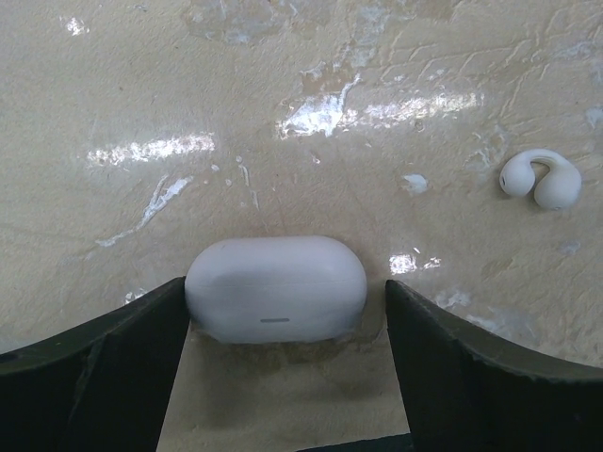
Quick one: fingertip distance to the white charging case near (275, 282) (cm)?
2.1

